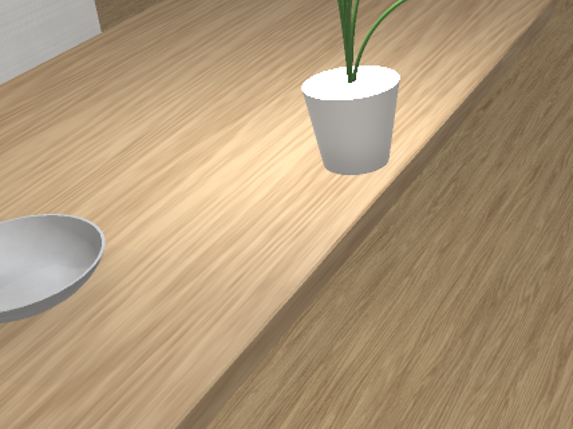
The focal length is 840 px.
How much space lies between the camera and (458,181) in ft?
7.34

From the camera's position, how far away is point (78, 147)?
3.413 feet

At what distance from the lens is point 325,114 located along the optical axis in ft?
2.77

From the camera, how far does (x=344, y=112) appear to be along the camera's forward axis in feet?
2.74

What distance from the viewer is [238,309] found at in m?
0.68

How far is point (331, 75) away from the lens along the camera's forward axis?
0.89m

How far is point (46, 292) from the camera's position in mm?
733

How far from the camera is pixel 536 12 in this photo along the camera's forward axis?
127.9 centimetres
